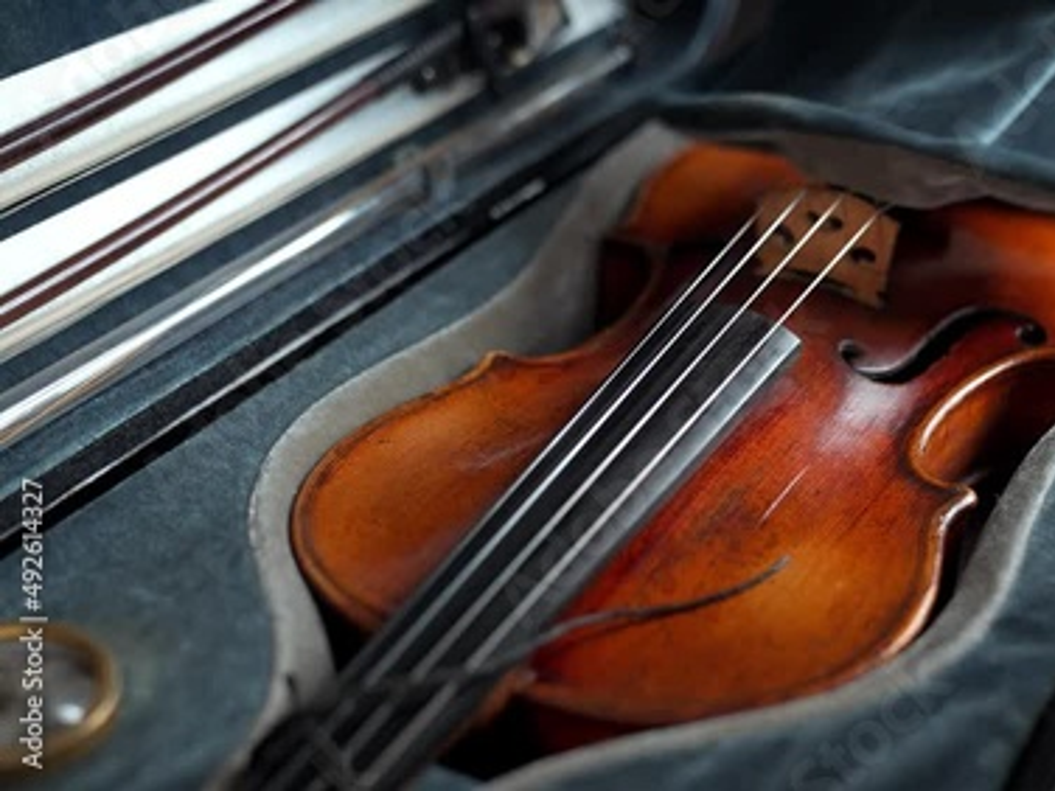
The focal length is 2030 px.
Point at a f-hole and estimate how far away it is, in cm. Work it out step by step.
Pixel: (938, 343)
Endpoints: (851, 366), (1033, 321)
Apparent size = √((1033 - 851)² + (366 - 321)²) = 187 px
Real size ≈ 5.4 cm
Depth = focal length × real size / apparent size = 2030 × 5.4 / 187 = 58.6 cm
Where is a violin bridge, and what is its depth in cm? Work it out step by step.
Pixel: (831, 239)
Endpoints: (758, 211), (890, 267)
Apparent size = √((890 - 758)² + (267 - 211)²) = 143 px
Real size ≈ 4.1 cm
Depth = focal length × real size / apparent size = 2030 × 4.1 / 143 = 58.2 cm
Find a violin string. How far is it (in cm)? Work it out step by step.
Pixel: (590, 483)
Endpoints: (349, 747), (837, 197)
Apparent size = √((837 - 349)² + (747 - 197)²) = 735 px
Real size ≈ 16.9 cm
Depth = focal length × real size / apparent size = 2030 × 16.9 / 735 = 46.7 cm
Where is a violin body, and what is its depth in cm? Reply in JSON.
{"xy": [789, 458], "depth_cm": 52.7}
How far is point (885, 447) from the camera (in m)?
0.53
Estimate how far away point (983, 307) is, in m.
0.59
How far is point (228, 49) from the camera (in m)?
0.58
